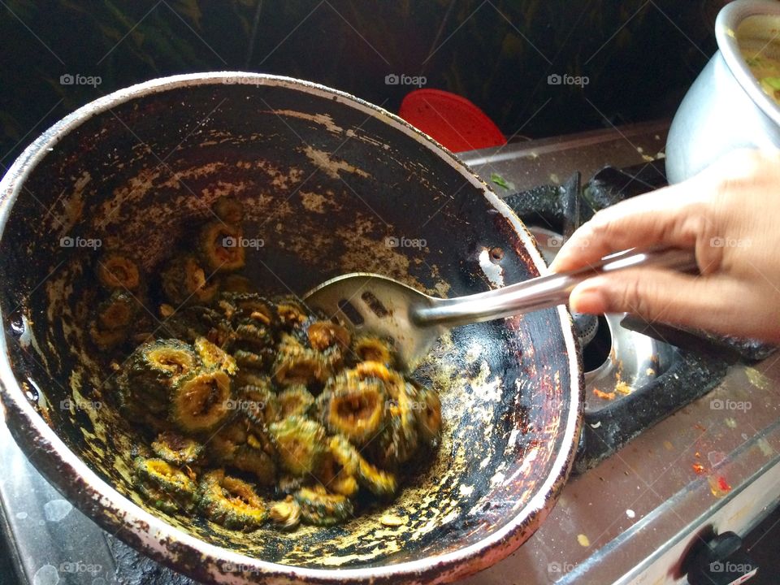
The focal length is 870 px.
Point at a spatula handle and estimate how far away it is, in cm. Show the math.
Location: (545, 289)
Endpoints: (416, 321), (691, 253)
Apparent size = √((691 − 416)² + (321 − 253)²) = 283 px
True size ≈ 15.2 cm
Distance from the camera = focal length × true size / apparent size = 870 × 15.2 / 283 = 46.7 cm
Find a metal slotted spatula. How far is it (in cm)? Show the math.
Location: (447, 314)
Endpoints: (307, 304), (694, 265)
Apparent size = √((694 − 307)² + (304 − 265)²) = 389 px
True size ≈ 23.7 cm
Distance from the camera = focal length × true size / apparent size = 870 × 23.7 / 389 = 53.0 cm
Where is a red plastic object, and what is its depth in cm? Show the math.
Location: (450, 120)
Endpoints: (403, 101), (505, 143)
Apparent size = √((505 − 403)² + (143 − 101)²) = 110 px
True size ≈ 9.5 cm
Distance from the camera = focal length × true size / apparent size = 870 × 9.5 / 110 = 75.1 cm
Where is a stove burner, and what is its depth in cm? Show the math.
Location: (608, 344)
Endpoints: (576, 173), (647, 426)
Apparent size = √((647 − 576)² + (426 − 173)²) = 263 px
True size ≈ 18.4 cm
Distance from the camera = focal length × true size / apparent size = 870 × 18.4 / 263 = 60.9 cm
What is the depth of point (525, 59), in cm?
79.4
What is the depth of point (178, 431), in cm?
46.5
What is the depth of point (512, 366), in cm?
50.6
